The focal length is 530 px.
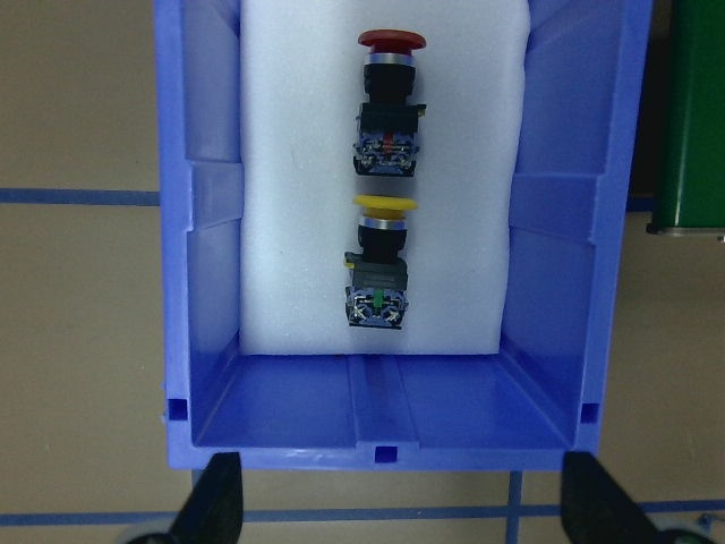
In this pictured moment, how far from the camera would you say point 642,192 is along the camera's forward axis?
1.201 feet

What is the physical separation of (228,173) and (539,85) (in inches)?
7.13

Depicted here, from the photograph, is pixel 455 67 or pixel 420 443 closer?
pixel 420 443

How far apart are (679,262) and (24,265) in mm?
459

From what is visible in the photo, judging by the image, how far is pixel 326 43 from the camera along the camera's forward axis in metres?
0.311

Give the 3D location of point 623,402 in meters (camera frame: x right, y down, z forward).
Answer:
(0.196, 0.098, 0.399)

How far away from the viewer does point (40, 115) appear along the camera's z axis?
13.30 inches

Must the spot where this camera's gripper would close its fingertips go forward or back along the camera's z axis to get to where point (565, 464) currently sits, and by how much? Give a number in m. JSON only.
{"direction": "back", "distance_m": 0.019}

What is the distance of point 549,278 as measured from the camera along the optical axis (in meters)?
0.277

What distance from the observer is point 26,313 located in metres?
0.360

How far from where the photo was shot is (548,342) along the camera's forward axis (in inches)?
10.88

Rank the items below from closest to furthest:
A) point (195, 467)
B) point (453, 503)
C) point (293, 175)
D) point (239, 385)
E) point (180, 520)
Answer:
point (180, 520), point (195, 467), point (239, 385), point (293, 175), point (453, 503)

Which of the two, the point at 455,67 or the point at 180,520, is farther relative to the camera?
the point at 455,67

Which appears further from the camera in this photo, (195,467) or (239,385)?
(239,385)

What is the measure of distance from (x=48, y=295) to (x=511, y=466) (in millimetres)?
316

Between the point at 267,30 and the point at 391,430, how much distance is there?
9.28 inches

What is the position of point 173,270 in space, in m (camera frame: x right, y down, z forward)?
(-0.082, -0.002, 0.224)

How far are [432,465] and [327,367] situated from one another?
0.104 meters

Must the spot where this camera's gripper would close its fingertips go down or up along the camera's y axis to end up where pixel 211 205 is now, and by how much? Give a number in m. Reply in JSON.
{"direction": "up", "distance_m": 0.090}

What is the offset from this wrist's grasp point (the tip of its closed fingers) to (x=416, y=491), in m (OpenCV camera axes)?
(0.027, 0.109, 0.242)

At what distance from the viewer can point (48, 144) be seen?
342 millimetres

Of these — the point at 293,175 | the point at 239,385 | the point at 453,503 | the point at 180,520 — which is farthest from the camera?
the point at 453,503

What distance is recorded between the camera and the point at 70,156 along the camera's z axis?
0.344m

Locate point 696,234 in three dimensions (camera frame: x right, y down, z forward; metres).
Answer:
(0.191, -0.023, 0.303)

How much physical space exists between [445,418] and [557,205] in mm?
124

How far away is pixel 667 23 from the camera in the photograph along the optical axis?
0.323 meters

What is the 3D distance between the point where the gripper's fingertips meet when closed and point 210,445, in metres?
0.121
